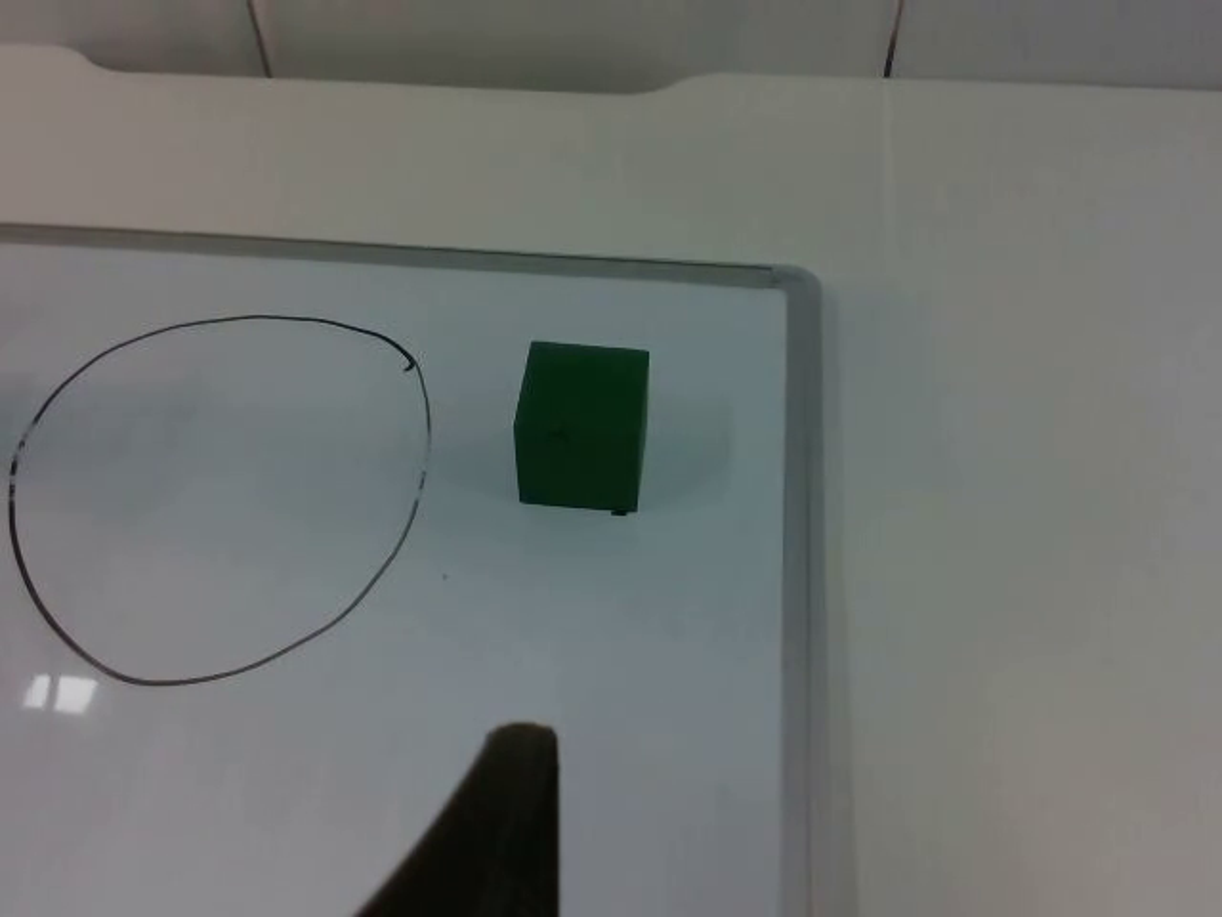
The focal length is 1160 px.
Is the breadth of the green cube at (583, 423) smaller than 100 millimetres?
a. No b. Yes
b
